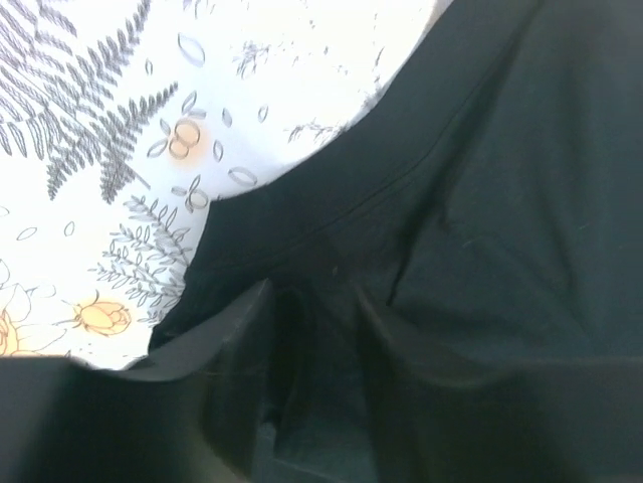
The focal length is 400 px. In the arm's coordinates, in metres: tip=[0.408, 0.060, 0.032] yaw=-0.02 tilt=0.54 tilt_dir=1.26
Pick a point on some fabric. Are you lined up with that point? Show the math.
Fabric: at (146, 110)
Going straight down, the gripper lands at: (304, 275)
Offset right in the picture ≈ -0.054 m
Offset up in the picture ≈ 0.065 m
Picture right, in the arm's axes = (cos(yaw), sin(yaw)) = (cos(-0.02), sin(-0.02)) = (1.000, -0.020)
Picture up, in the arm's axes = (-sin(yaw), cos(yaw)) = (0.020, 1.000)
Move = offset right × picture right + offset up × picture up = -0.054 × (1.000, -0.020) + 0.065 × (0.020, 1.000) = (-0.053, 0.066) m
Target = tip + move = (0.408, 0.060) + (-0.053, 0.066) = (0.355, 0.126) m
Distance to move = √((-0.053)² + 0.066²) = 0.085 m
Lined up (within 0.02 m)? 0.085 ≥ 0.02, so no
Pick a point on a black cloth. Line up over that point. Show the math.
Black cloth: at (478, 203)
Going straight down, the gripper lands at: (304, 275)
Offset right in the picture ≈ 0.070 m
Offset up in the picture ≈ 0.029 m
Picture right, in the arm's axes = (cos(yaw), sin(yaw)) = (cos(-0.02), sin(-0.02)) = (1.000, -0.020)
Picture up, in the arm's axes = (-sin(yaw), cos(yaw)) = (0.020, 1.000)
Move = offset right × picture right + offset up × picture up = 0.070 × (1.000, -0.020) + 0.029 × (0.020, 1.000) = (0.071, 0.028) m
Target = tip + move = (0.408, 0.060) + (0.071, 0.028) = (0.479, 0.088) m
Distance to move = √(0.071² + 0.028²) = 0.076 m
Lined up already (within 0.02 m)? 0.076 ≥ 0.02, so no
